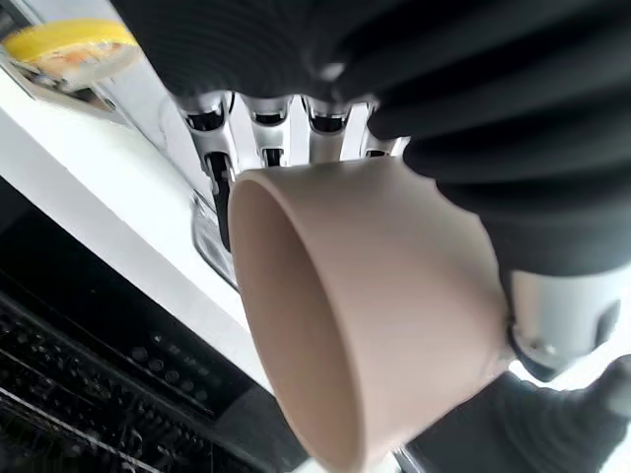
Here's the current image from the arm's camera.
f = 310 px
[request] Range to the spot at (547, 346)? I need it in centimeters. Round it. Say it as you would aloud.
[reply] Eight centimetres
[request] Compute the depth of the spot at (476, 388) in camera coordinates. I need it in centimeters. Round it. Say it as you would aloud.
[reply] Nine centimetres
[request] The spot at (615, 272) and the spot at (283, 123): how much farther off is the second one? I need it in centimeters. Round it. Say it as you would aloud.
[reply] Eight centimetres
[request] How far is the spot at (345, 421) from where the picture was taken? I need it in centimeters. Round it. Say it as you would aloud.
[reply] Twelve centimetres
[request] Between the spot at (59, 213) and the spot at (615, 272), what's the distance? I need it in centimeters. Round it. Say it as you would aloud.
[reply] Thirty-seven centimetres
